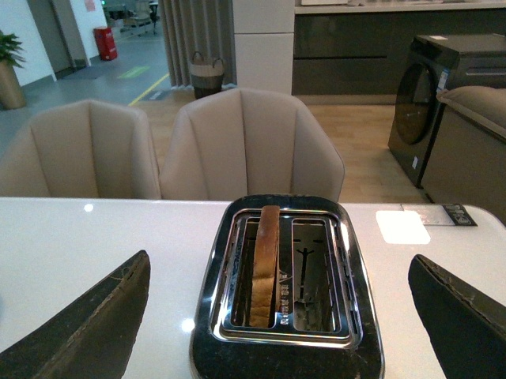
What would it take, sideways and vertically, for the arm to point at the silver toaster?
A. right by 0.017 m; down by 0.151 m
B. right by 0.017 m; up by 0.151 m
A. right by 0.017 m; down by 0.151 m

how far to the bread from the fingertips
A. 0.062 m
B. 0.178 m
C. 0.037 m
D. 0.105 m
B. 0.178 m

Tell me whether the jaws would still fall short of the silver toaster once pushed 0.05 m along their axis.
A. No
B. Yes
B. Yes

